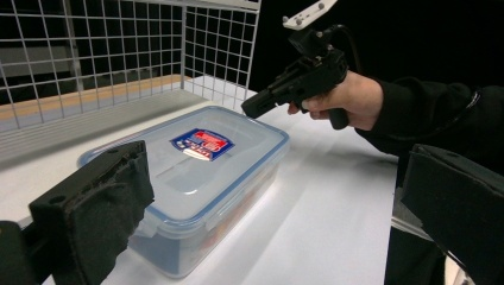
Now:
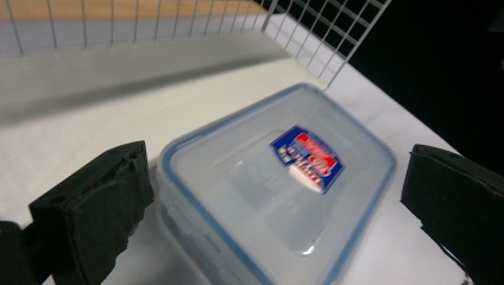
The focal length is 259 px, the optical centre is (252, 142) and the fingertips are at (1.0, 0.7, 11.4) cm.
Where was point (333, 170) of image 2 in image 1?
[223, 147]
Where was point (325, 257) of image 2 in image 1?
[207, 193]
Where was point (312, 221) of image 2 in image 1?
[199, 176]
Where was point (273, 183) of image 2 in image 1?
[168, 160]
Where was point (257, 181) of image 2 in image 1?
[155, 160]
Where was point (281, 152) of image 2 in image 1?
[178, 143]
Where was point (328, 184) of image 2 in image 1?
[217, 155]
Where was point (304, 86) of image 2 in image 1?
[209, 107]
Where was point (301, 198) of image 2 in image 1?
[191, 165]
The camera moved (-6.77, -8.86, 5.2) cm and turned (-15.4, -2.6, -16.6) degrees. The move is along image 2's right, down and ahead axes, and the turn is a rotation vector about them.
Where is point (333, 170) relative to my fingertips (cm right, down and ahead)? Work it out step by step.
Same point in image 1: (223, 147)
Lens distortion: small
With the camera's turn undone = (223, 147) rotated by (15.4, 2.6, 16.6) degrees = (244, 70)
Disparity in y = 70 − 170 = -100 px
Pixels from centre = 70 − 142 = -72 px
Depth = (focal length × move down − pixels from centre × move ahead) / disparity = (259 × (-8.86) − (-72) × 5.2) / (-100) = (-2294.74 − (-374.4)) / (-100) = -1920.34 / (-100) = 19.2 cm
Right of the camera = (x − centre x) × depth / focal length = (333 − 252) × 19.2 / 259 = 6.0 cm
Down from the camera = (y − centre y) × depth / focal length = (170 − 142) × 19.2 / 259 = 2.1 cm
From the fingertips = (right, down, depth) − fingertips = (6.0, 2.1, 19.2) − (1.0, 0.7, 11.4) = (5.0, 1.4, 7.8) cm
Would the fingertips close on that exact spot? no
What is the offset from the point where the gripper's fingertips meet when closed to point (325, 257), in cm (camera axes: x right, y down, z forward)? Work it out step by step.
Same point in image 1: (207, 193)
Lens distortion: small
With the camera's turn undone = (207, 193) rotated by (15.4, 2.6, 16.6) degrees = (217, 111)
Disparity in y = 111 − 257 = -146 px
Pixels from centre = 111 − 142 = -31 px
Depth = (focal length × move down − pixels from centre × move ahead) / disparity = (259 × (-8.86) − (-31) × 5.2) / (-146) = (-2294.74 − (-161.2)) / (-146) = -2133.54 / (-146) = 14.6 cm
Right of the camera = (x − centre x) × depth / focal length = (325 − 252) × 14.6 / 259 = 4.1 cm
Down from the camera = (y − centre y) × depth / focal length = (257 − 142) × 14.6 / 259 = 6.5 cm
From the fingertips = (right, down, depth) − fingertips = (4.1, 6.5, 14.6) − (1.0, 0.7, 11.4) = (3.1, 5.8, 3.2) cm
Would the fingertips close on that exact spot? no
